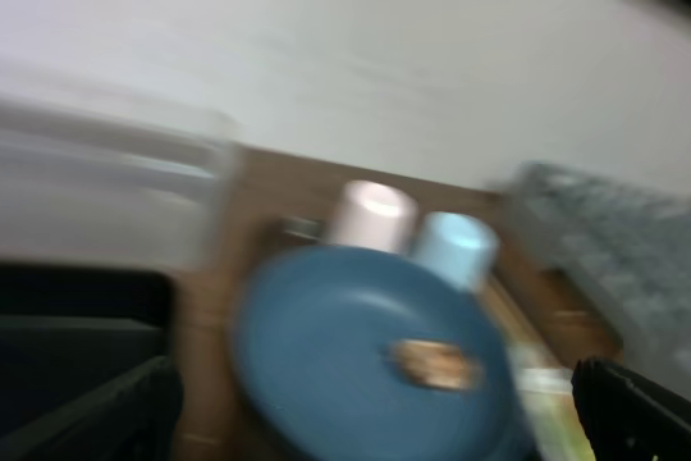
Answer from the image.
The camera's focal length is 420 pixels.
* **the dark blue plate located at column 339, row 301 forward distance from tips along the tool axis:** 21.6 centimetres
* **the dark blue plate located at column 339, row 301 L-R distance from jaws:** left by 3.4 centimetres
